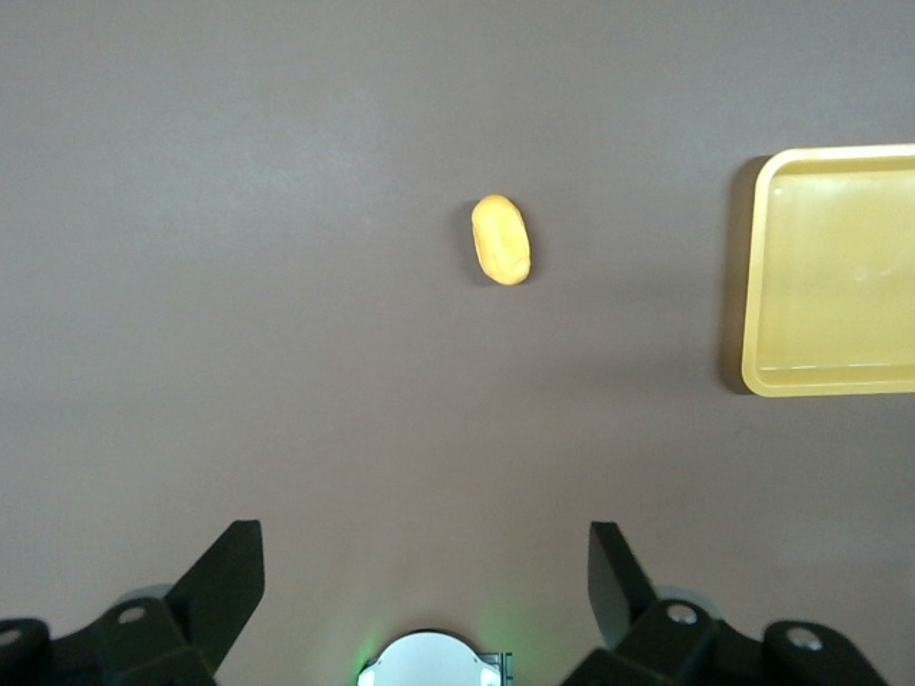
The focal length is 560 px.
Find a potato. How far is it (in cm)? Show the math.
Location: (501, 237)
Endpoints: (493, 194), (509, 284)
Apparent span = √((509 - 493)² + (284 - 194)²) = 91 px
Real span ≈ 9.0 cm
Depth = focal length × real span / apparent span = 560 × 9.0 / 91 = 55.4 cm
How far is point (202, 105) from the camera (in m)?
0.571
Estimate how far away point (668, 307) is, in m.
0.609
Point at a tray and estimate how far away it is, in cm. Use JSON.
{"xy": [837, 273], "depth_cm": 59.4}
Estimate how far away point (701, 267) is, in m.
0.598
